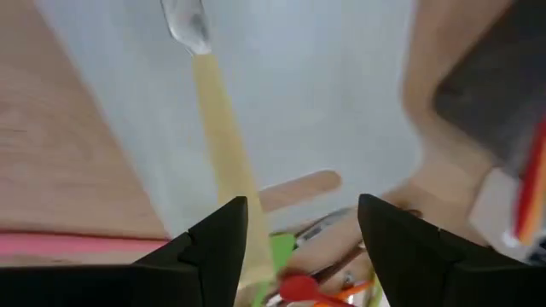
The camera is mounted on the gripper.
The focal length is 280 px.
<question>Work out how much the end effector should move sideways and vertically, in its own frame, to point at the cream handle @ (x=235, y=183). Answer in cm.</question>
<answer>4.2 to the left / 4.2 down</answer>
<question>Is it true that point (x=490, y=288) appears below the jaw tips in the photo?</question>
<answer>yes</answer>
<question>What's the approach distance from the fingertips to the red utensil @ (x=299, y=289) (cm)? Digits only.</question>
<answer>16.4</answer>
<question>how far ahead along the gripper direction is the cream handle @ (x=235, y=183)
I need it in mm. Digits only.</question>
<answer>105</answer>
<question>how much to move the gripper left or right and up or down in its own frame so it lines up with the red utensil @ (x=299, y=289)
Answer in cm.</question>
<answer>1.8 to the right / 21.2 down</answer>
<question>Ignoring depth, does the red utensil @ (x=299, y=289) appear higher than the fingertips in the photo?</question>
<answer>no</answer>
